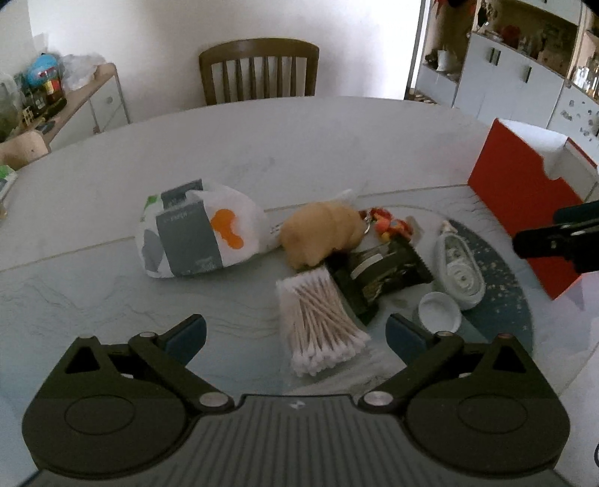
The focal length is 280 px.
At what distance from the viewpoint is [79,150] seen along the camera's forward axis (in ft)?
1.276

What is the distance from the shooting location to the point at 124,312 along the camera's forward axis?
0.208 meters

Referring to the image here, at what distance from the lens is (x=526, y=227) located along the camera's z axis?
0.827 feet

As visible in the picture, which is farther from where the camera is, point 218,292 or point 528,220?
point 528,220

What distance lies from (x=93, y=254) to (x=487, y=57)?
269.6 centimetres

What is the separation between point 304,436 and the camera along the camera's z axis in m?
0.048

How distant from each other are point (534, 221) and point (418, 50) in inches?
118.26

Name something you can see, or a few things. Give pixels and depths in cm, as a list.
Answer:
- wooden chair (259,48): 85.6 cm
- dark snack packet (378,274): 20.8 cm
- white correction-tape dispenser (458,264): 23.4 cm
- small white cap (438,311): 20.7 cm
- pale marble table (337,142): 37.8 cm
- orange charm (386,223): 26.4 cm

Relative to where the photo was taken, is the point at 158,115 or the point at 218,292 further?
the point at 158,115

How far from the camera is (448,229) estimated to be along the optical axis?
0.265 m

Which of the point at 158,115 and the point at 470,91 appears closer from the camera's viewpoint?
the point at 158,115

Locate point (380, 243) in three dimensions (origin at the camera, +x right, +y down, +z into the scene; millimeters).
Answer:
(81, -8, 263)

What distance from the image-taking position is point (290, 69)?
3.110 ft

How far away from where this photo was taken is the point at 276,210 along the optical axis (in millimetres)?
287

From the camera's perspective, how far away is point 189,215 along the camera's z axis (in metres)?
0.211

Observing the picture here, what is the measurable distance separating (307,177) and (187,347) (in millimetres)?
255

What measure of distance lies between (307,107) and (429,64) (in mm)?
2833

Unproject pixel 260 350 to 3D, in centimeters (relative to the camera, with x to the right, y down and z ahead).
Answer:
(-2.6, 7.3, 19.7)
